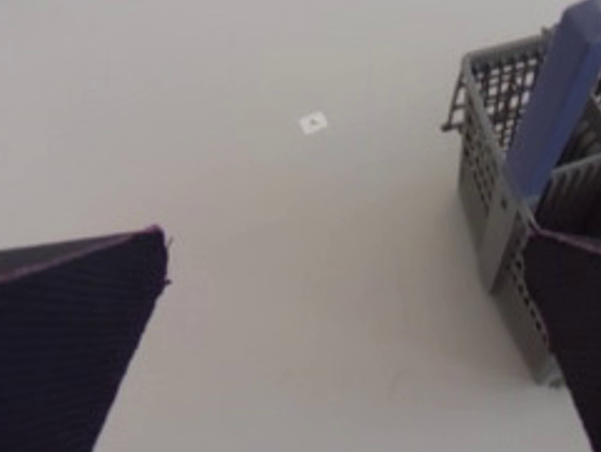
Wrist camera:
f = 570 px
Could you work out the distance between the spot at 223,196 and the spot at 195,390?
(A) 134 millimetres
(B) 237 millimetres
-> (A) 134 millimetres
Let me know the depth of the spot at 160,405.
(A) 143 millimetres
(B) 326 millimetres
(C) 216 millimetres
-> (B) 326 millimetres
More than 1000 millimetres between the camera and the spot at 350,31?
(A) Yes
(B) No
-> (B) No
